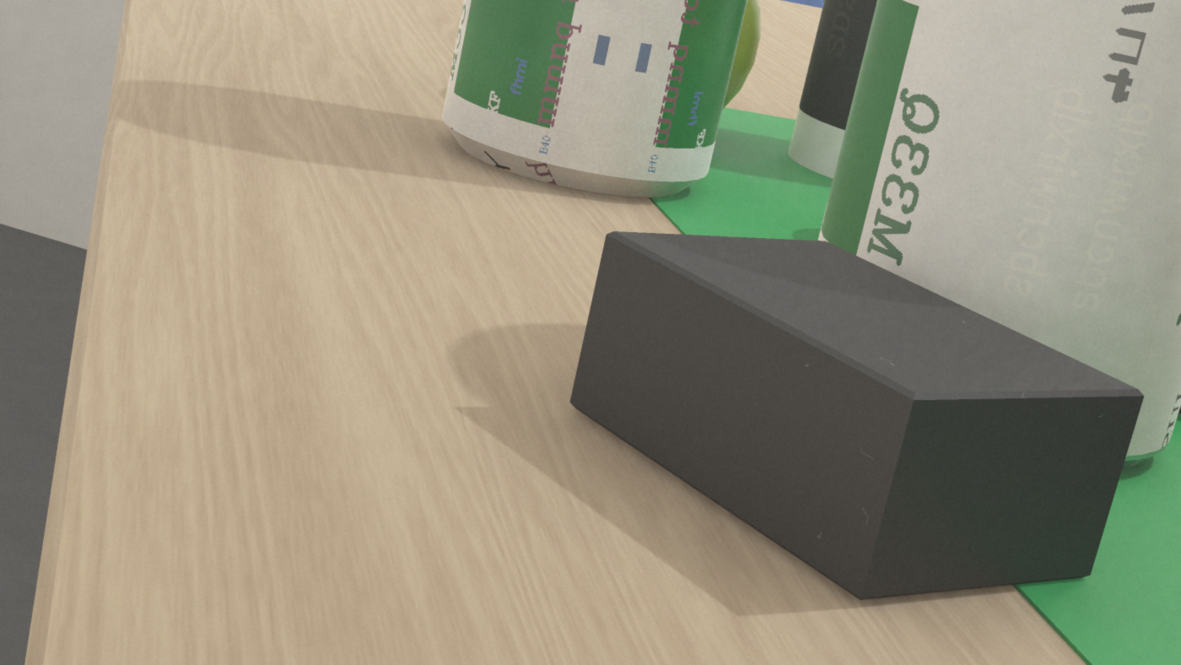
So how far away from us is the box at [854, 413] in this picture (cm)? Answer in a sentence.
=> The z-distance from the camera to the box at [854, 413] is 28.1 centimetres.
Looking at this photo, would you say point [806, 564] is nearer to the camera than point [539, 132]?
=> Yes
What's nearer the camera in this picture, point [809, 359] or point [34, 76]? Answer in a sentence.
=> For point [809, 359] versus point [34, 76], closer to the camera is point [809, 359].
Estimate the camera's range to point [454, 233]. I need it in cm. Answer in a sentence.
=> Point [454, 233] appears at a camera distance of 43.9 centimetres.
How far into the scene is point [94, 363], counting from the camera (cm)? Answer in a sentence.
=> Point [94, 363] has a depth from the camera of 31.0 centimetres.
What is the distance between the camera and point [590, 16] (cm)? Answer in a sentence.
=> Point [590, 16] sits 49.0 centimetres from the camera.
